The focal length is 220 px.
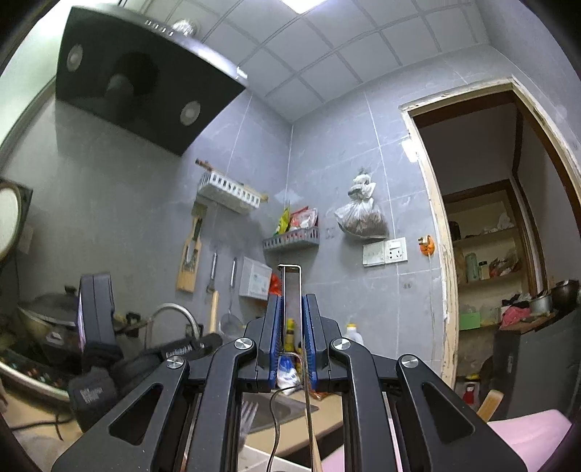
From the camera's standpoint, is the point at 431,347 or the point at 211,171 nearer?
the point at 431,347

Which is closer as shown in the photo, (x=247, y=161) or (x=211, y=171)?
(x=211, y=171)

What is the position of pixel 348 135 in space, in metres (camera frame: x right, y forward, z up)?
(0.319, 1.053, 0.565)

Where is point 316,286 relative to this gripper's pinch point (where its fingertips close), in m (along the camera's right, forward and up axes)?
(0.116, 0.784, -0.146)

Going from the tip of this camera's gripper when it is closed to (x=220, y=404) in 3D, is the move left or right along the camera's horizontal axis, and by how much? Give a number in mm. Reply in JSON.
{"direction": "left", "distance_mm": 20}

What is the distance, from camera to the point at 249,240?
100.5cm

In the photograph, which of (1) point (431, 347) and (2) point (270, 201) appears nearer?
(1) point (431, 347)

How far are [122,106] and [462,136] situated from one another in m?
2.129

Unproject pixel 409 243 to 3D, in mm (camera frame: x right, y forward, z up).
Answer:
(422, 700, -4)

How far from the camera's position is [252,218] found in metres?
1.039

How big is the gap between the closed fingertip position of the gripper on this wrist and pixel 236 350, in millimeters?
60

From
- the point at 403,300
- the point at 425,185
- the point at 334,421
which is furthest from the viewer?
the point at 425,185

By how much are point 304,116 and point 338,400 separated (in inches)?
63.34

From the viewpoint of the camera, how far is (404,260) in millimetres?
693

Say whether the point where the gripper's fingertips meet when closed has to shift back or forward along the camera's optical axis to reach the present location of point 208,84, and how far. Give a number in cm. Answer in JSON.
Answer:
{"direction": "forward", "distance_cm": 36.0}

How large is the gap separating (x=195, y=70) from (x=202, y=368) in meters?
0.668

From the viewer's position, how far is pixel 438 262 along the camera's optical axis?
23.93 inches

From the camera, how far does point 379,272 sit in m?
0.746

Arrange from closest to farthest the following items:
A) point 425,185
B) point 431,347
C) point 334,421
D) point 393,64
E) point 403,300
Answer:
point 334,421 < point 431,347 < point 403,300 < point 425,185 < point 393,64

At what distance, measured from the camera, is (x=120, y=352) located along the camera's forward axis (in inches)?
4.04

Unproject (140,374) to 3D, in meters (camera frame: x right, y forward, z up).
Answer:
(-0.088, 0.094, -0.078)

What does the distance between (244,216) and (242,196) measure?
0.156m

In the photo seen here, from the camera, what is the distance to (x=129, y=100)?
1.550ft

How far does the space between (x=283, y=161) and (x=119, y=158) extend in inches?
36.91

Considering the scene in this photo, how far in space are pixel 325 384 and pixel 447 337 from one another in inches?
27.65

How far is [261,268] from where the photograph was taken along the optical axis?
0.927m

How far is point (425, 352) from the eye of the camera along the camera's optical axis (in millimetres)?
541
